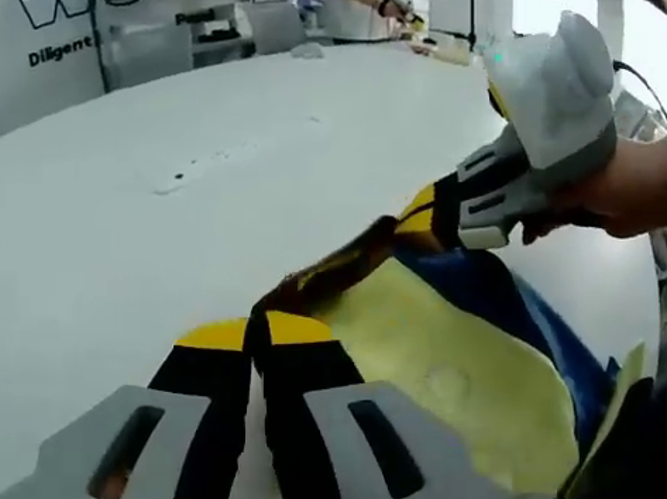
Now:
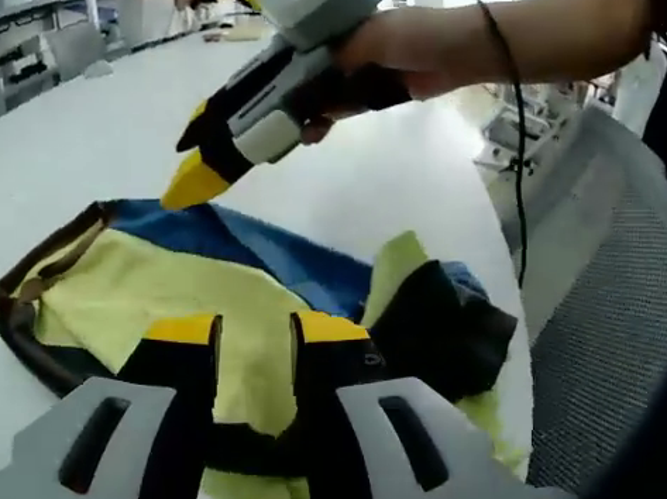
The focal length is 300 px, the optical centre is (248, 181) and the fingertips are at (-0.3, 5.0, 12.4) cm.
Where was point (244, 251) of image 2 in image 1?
[529, 331]
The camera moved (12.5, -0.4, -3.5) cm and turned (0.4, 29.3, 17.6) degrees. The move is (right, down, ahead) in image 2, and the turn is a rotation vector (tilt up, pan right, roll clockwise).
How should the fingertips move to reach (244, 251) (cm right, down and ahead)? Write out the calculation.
Same point in image 1: (529, 331)
Lens distortion: too large to triangulate
Depth ≈ 22.0 cm
Right of the camera ≈ -0.3 cm
Down from the camera ≈ 5.3 cm
Offset = (right, down, depth) - fingertips = (-0.3, 5.3, 22.0) - (-0.3, 5.0, 12.4) = (0.0, 0.3, 9.6) cm
Would closing now pinch that exact spot? no
